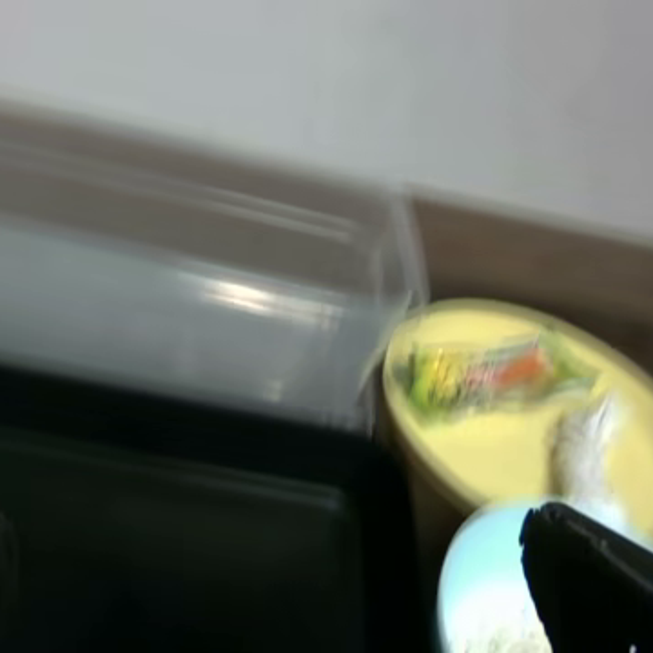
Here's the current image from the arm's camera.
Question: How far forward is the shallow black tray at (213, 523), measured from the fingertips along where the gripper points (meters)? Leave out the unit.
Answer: 0.127

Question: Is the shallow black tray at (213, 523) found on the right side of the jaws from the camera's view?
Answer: no

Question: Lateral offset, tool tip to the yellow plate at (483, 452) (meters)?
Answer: right by 0.121

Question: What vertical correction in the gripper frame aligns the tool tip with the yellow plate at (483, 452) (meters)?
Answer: down by 0.135

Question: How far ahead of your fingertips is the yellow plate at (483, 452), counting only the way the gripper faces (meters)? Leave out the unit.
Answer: 0.194

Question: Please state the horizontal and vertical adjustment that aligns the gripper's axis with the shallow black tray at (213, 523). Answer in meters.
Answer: left by 0.024, then down by 0.122

